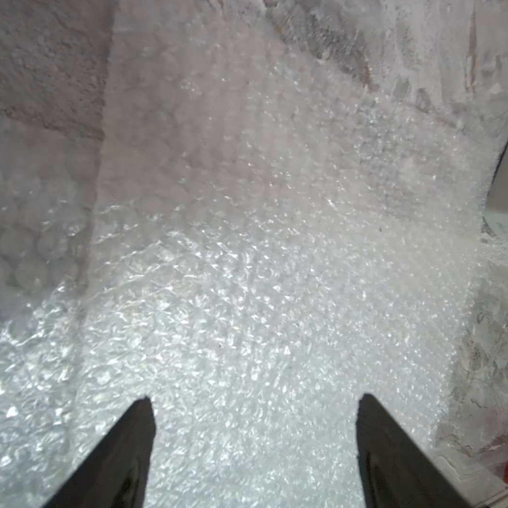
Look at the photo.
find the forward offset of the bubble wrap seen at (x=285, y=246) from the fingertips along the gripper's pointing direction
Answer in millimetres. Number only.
87
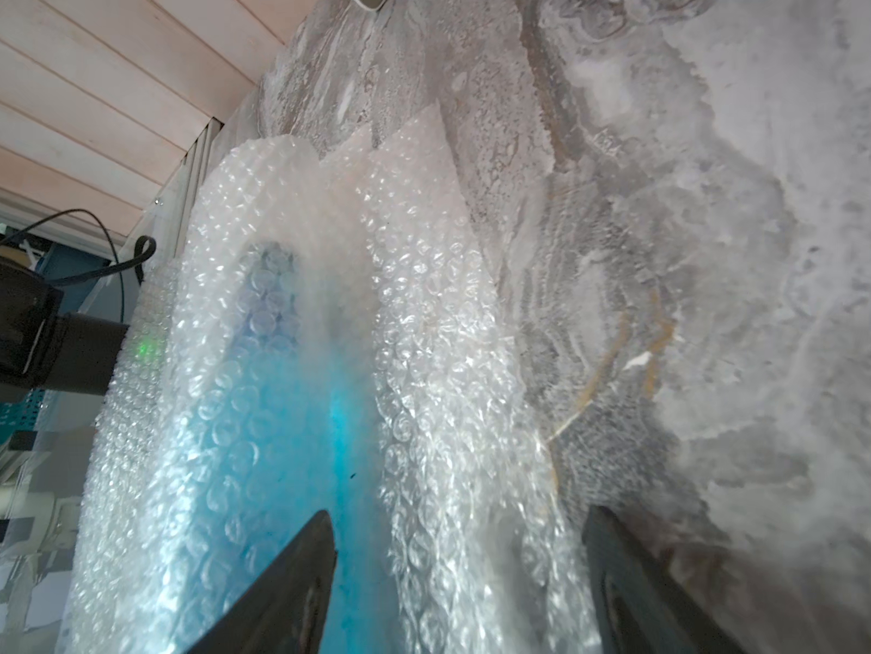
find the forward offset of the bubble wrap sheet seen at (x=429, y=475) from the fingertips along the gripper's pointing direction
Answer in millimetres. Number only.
34
